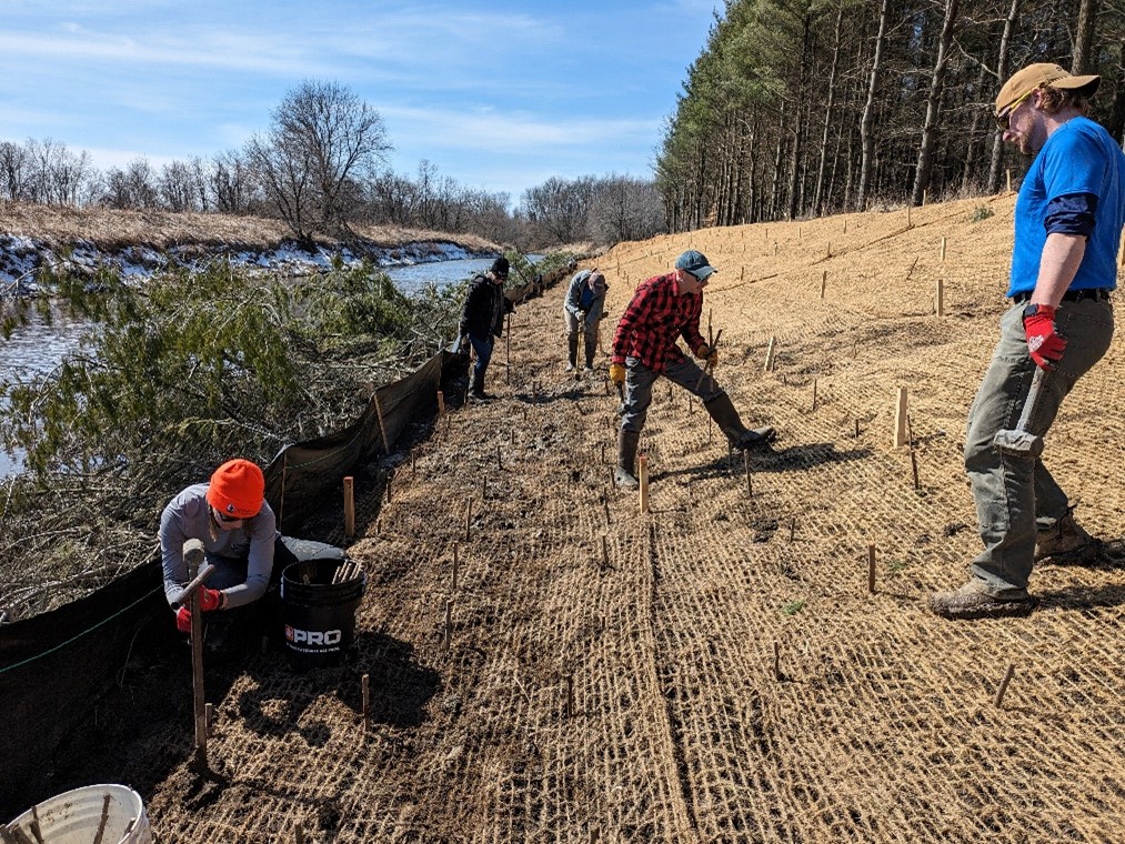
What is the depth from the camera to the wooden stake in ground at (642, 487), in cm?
483.2
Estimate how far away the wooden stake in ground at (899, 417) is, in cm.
471.1
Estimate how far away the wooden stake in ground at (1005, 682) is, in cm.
245.5
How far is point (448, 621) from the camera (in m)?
3.596
